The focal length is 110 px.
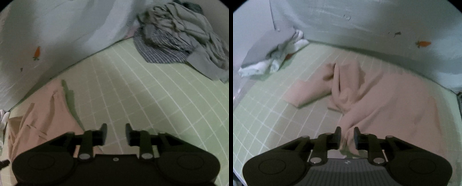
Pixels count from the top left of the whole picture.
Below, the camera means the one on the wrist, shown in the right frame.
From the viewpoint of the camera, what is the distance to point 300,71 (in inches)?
13.57

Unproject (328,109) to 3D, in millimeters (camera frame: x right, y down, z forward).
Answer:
(-52, 14, 270)

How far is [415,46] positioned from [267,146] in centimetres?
59.9

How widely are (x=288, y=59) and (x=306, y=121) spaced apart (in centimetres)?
32.3

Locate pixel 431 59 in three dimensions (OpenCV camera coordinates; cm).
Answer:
(38.4, -20.6, 36.0)

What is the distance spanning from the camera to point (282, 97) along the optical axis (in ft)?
0.882

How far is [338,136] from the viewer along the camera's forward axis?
0.101 meters

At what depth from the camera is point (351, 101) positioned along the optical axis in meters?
0.266

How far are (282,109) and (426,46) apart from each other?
566mm

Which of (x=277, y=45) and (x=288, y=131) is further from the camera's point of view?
(x=277, y=45)

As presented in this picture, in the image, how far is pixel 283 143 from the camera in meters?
0.197

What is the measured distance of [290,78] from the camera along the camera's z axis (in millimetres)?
319

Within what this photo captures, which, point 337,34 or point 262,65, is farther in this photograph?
point 337,34

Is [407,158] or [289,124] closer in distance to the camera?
[407,158]

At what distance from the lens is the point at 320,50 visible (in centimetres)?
44.7

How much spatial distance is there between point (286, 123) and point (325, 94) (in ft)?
0.441

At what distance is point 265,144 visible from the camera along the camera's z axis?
183mm
